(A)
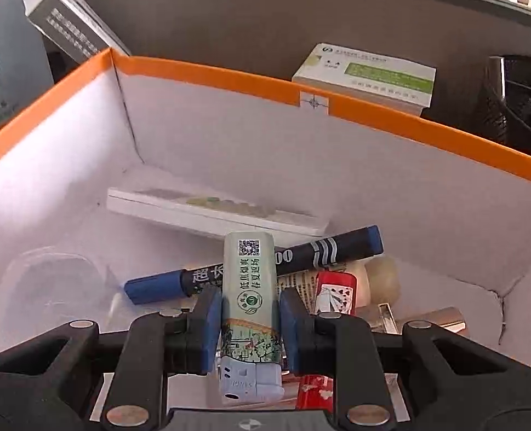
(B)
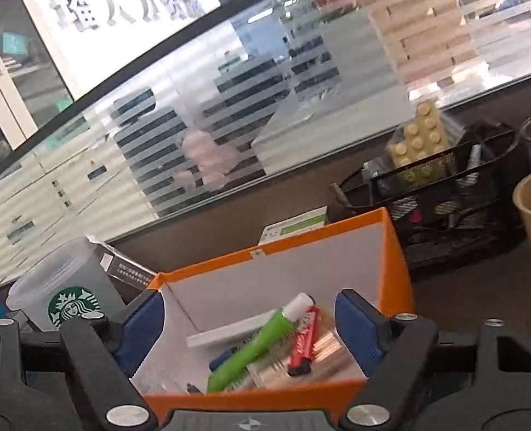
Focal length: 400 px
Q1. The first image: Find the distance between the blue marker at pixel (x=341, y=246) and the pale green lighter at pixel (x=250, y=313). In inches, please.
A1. 3.2 inches

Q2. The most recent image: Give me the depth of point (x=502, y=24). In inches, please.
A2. 14.5 inches

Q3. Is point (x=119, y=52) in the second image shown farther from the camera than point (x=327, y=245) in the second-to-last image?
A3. Yes

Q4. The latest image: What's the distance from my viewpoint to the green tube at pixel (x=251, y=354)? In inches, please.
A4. 14.4 inches

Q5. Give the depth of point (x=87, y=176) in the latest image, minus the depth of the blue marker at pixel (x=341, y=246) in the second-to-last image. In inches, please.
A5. 15.9 inches

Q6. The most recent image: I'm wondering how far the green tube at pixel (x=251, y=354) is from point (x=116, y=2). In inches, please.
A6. 116.9 inches

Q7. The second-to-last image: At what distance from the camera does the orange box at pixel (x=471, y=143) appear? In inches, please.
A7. 6.4 inches

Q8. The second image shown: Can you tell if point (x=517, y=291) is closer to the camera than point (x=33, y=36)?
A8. Yes

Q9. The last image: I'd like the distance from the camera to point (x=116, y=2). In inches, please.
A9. 100.8 inches

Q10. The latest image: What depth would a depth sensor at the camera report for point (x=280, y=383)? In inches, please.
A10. 13.1 inches

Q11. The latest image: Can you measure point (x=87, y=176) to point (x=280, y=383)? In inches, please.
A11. 17.2 inches

